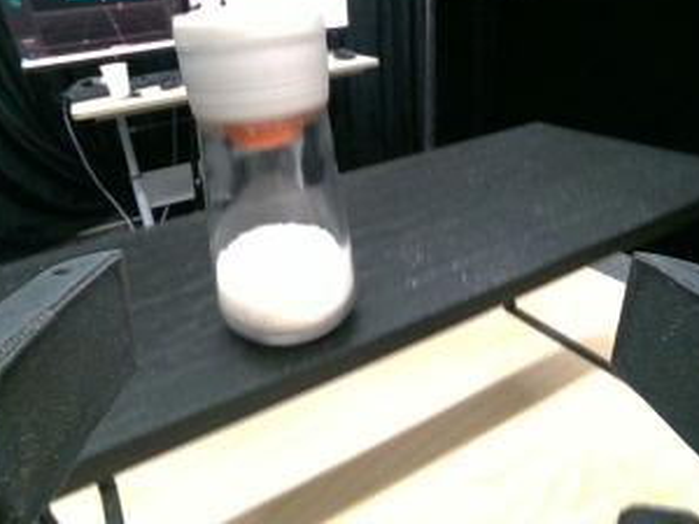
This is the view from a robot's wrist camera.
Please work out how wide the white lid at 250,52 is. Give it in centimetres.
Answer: 3.6 cm
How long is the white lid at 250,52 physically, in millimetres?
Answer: 52 mm
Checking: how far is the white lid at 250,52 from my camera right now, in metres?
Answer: 0.168 m
